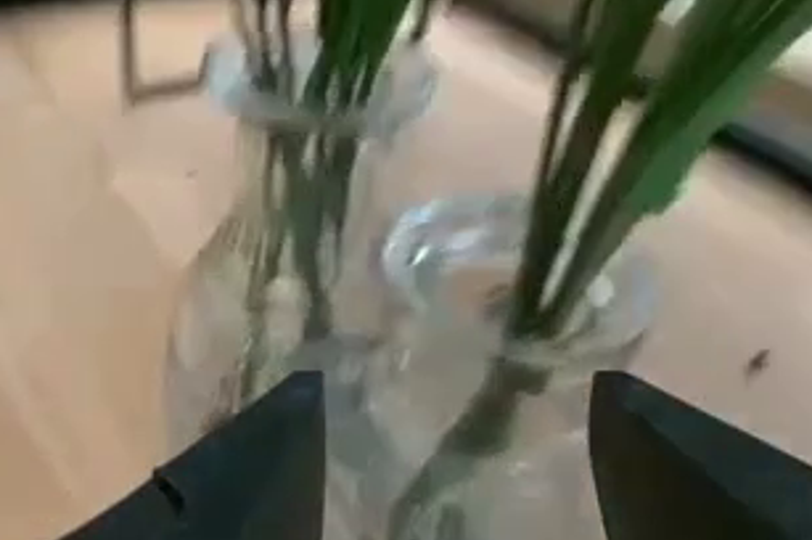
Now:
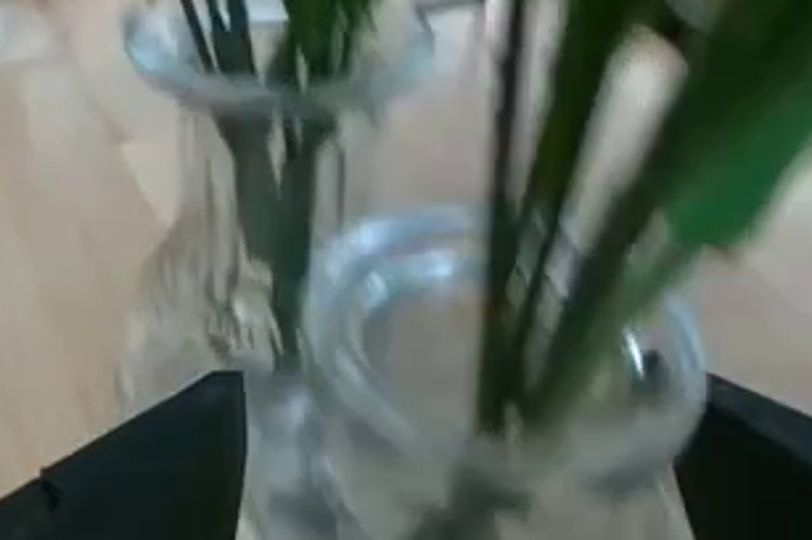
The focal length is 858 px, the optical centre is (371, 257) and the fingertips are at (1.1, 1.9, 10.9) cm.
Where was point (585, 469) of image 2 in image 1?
[579, 363]
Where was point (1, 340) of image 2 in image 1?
[27, 344]
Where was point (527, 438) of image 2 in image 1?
[543, 340]
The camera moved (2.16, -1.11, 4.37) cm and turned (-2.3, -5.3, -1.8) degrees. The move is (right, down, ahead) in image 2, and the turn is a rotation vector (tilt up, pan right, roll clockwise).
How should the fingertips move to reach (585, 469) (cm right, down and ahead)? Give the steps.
In image 1: (579, 363)
Lens distortion: small
With the camera's turn undone = (579, 363) rotated by (2.3, 5.3, 1.8) degrees = (661, 338)
Disparity in y = 338 - 469 = -131 px
Pixels from centre = 338 - 257 = 81 px
Depth = (focal length * move down - pixels from centre * move ahead) / disparity = (858 * (-1.11) - 81 * 4.37) / (-131) = (-952.38 - 353.97) / (-131) = -1306.35 / (-131) = 10.0 cm
Right of the camera = (x - centre x) * depth / focal length = (585 - 371) * 10.0 / 858 = 2.5 cm
Down from the camera = (y - centre y) * depth / focal length = (469 - 257) * 10.0 / 858 = 2.5 cm
From the fingertips = (right, down, depth) - fingertips = (2.5, 2.5, 10.0) - (1.1, 1.9, 10.9) = (1.4, 0.6, -0.9) cm
Is that point where the fingertips would close? yes
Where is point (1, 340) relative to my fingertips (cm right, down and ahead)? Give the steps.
In image 1: (27, 344)
Lens distortion: small
With the camera's turn undone = (27, 344) rotated by (2.3, 5.3, 1.8) degrees = (115, 298)
Disparity in x = 115 - 1 = 114 px
Pixels from centre = 115 - 371 = -256 px
Depth = (focal length * move right - pixels from centre * move ahead) / disparity = (858 * 2.16 - (-256) * 4.37) / 114 = (1853.28 - (-1118.72)) / 114 = 2972 / 114 = 26.1 cm
Right of the camera = (x - centre x) * depth / focal length = (1 - 371) * 26.1 / 858 = -11.3 cm
Down from the camera = (y - centre y) * depth / focal length = (340 - 257) * 26.1 / 858 = 2.5 cm
From the fingertips = (right, down, depth) - fingertips = (-11.3, 2.5, 26.1) - (1.1, 1.9, 10.9) = (-12.4, 0.6, 15.2) cm
Is that point where the fingertips would close? no
